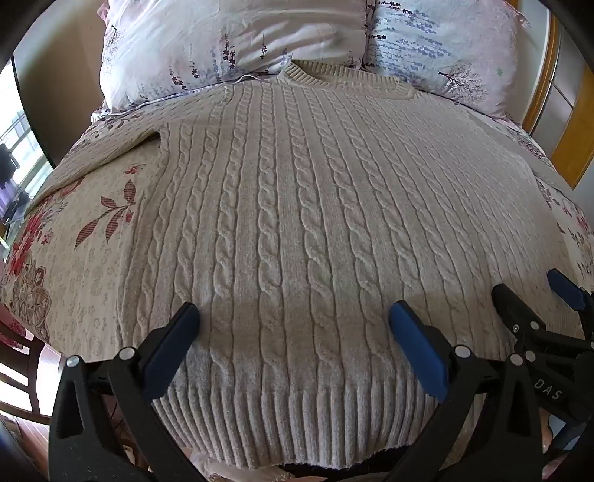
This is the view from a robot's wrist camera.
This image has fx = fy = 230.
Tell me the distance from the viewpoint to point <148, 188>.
15.4 cm

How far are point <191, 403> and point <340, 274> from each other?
10.2 cm

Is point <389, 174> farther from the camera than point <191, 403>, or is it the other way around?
point <389, 174>

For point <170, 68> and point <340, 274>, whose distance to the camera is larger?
point <170, 68>

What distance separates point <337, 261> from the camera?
12.2 cm

